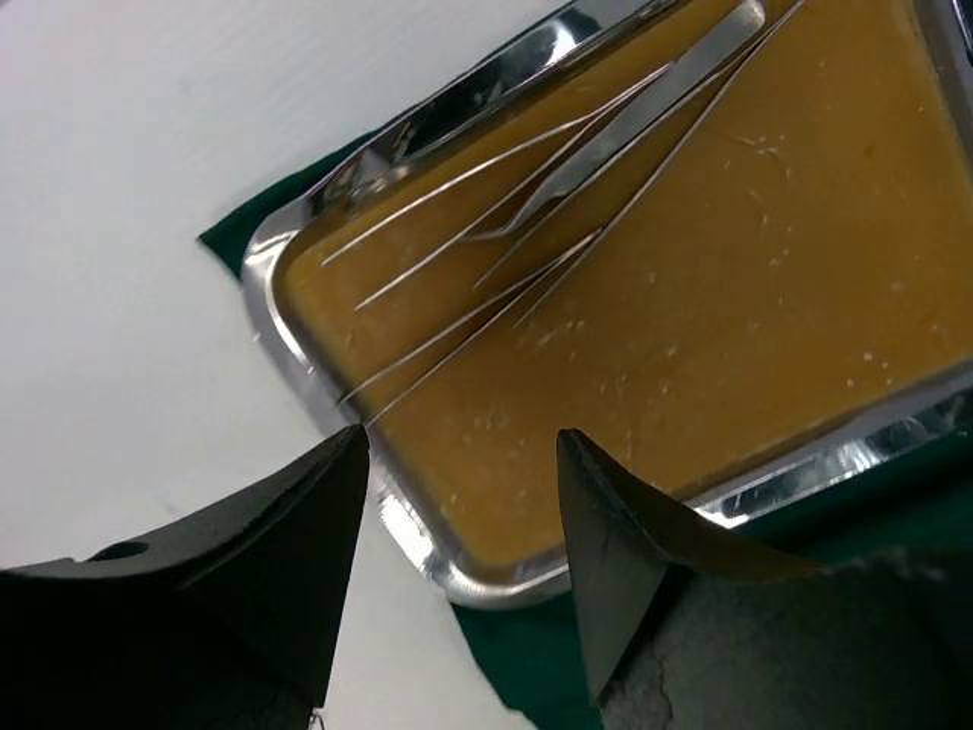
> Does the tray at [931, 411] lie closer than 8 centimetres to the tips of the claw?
no
